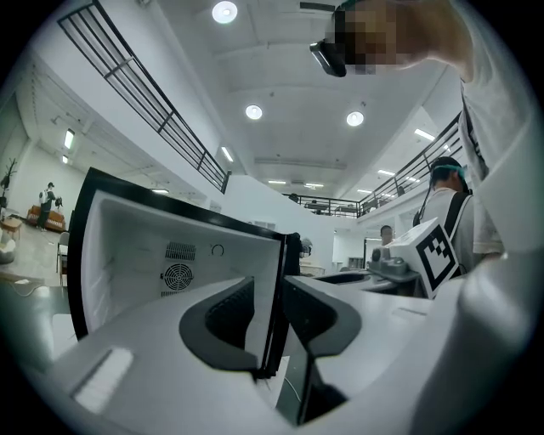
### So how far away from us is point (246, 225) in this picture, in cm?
28.5 cm

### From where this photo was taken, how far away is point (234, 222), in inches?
10.2 in

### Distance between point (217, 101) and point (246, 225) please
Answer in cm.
589.5 cm

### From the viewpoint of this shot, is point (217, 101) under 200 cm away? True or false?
false

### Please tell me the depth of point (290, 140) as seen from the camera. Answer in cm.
563.6 cm

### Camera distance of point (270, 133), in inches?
212.8 in

